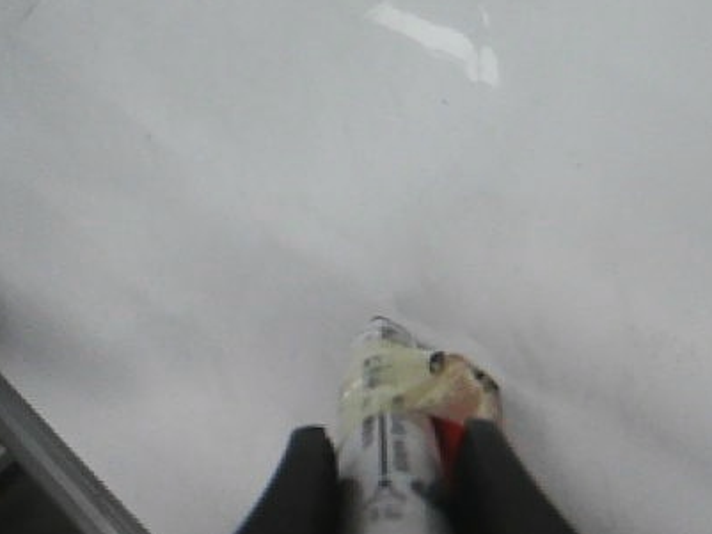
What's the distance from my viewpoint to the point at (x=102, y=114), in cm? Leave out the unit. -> 27.9
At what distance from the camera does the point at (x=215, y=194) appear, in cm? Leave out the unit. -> 25.3
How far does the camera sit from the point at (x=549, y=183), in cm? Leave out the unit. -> 19.1
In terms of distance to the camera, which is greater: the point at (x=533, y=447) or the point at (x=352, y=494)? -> point at (x=533, y=447)
